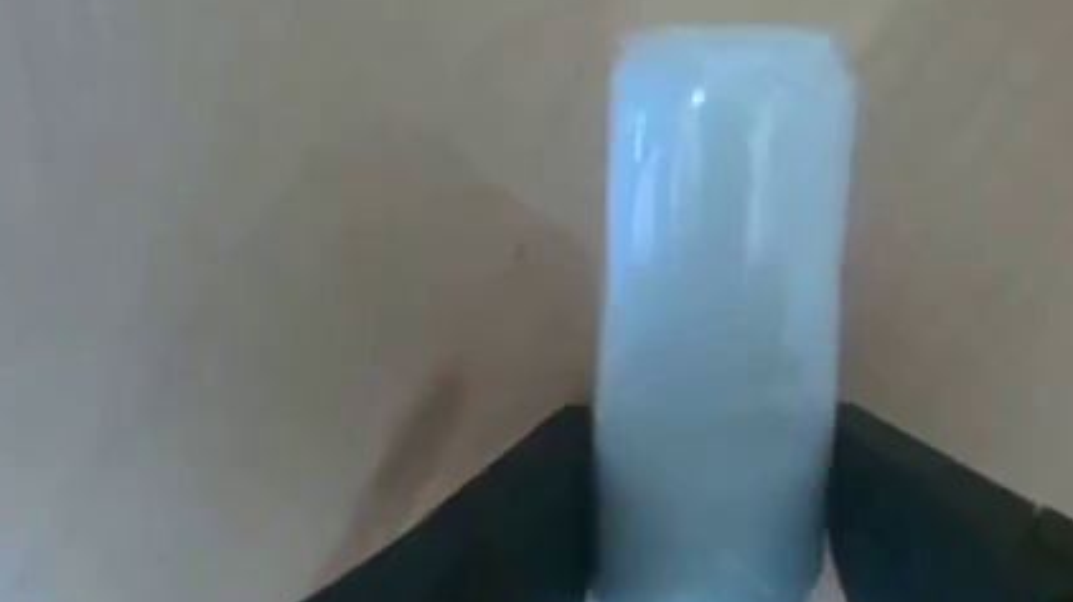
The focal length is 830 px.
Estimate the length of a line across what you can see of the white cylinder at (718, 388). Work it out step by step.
Real span: about 2.6 cm
Edges: (599, 382), (835, 394)
Apparent span = sqrt((835 - 599)^2 + (394 - 382)^2) = 236 px
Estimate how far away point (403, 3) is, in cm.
9.0
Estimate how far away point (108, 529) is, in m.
0.100
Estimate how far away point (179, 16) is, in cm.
8.9
